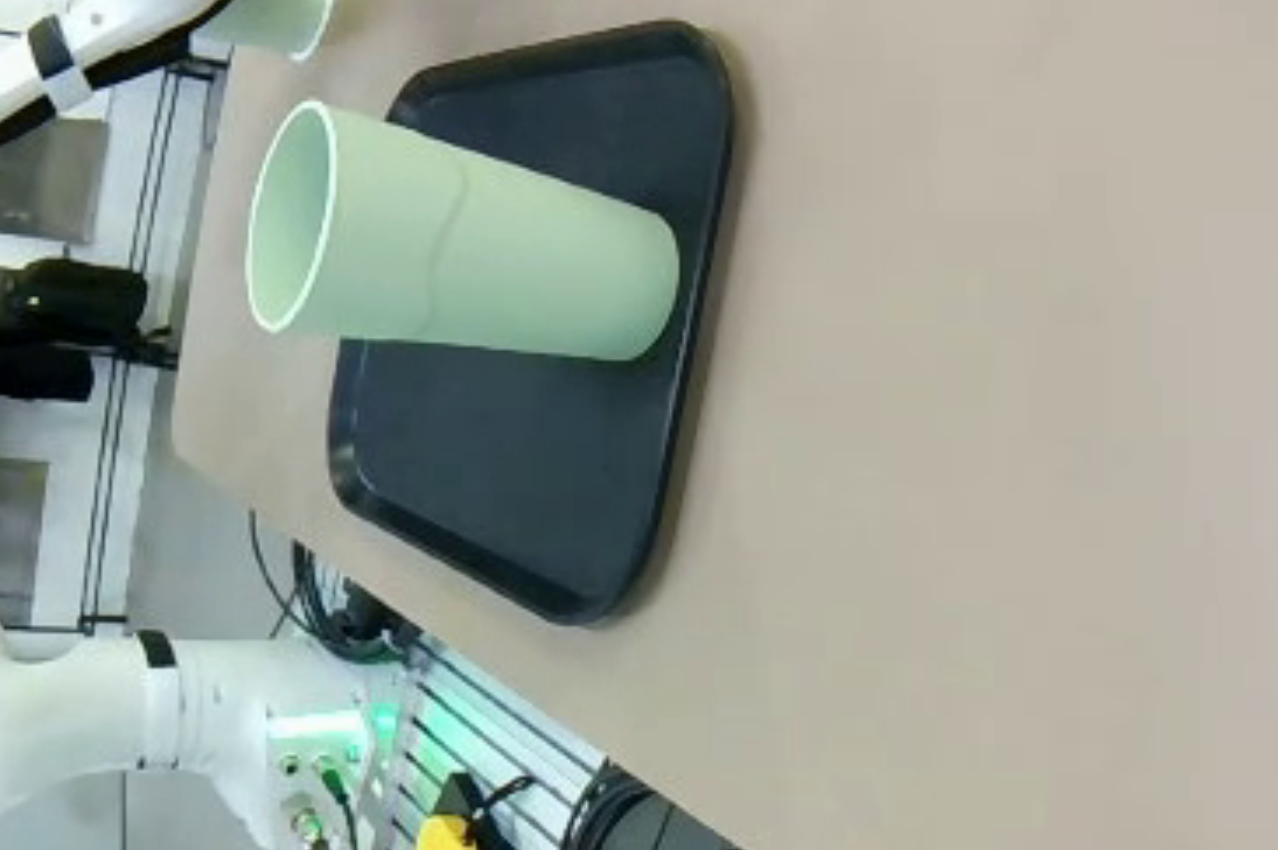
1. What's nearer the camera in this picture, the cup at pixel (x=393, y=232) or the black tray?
the cup
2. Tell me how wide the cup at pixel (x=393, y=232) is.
roughly 2.8 in
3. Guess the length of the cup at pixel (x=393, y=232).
roughly 6.7 in
